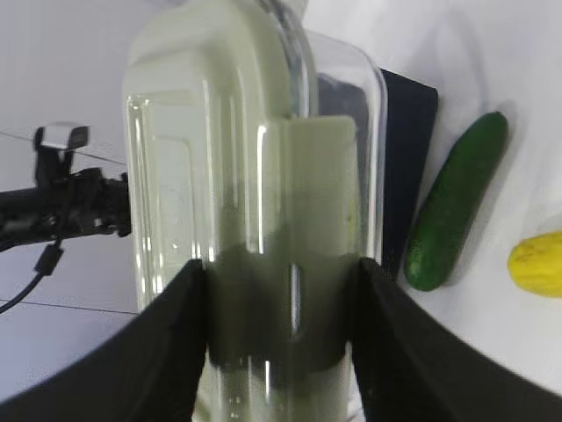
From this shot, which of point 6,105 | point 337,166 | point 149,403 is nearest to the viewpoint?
point 149,403

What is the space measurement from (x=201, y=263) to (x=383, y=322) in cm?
4.9

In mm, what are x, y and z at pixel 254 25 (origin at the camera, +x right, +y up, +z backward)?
(-6, 36, -93)

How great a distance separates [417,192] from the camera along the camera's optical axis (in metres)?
0.42

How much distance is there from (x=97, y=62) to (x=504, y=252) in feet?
2.91

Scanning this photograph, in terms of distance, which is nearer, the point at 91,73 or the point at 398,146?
the point at 398,146

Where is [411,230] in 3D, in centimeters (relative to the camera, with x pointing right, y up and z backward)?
(12.4, -3.5, -41.7)

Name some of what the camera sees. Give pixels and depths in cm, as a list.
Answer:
- lunch box (246, 176): 9.3 cm

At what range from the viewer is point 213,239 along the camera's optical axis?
10.1 centimetres

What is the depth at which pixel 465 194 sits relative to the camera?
37.3cm

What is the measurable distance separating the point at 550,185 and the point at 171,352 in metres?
0.35

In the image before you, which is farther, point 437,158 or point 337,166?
point 437,158

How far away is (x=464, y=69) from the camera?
445 mm

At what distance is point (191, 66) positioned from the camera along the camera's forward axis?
10.1cm

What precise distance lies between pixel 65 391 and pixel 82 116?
101.2 cm

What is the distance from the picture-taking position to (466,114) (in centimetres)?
42.8

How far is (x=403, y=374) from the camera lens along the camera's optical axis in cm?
7.3

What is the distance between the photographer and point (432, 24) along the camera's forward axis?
0.50m
